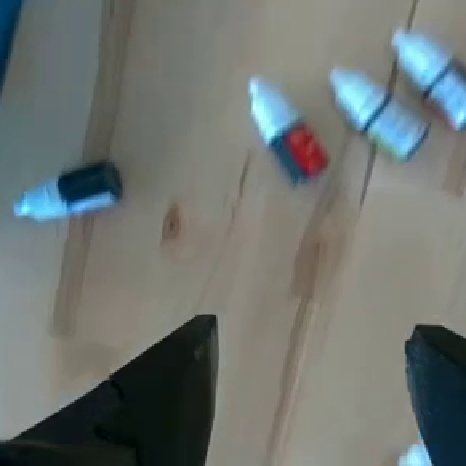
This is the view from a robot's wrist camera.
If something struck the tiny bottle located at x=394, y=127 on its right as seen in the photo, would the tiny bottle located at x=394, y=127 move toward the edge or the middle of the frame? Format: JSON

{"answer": "the middle"}

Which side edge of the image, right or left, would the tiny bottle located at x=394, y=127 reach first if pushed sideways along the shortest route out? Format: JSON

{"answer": "right"}

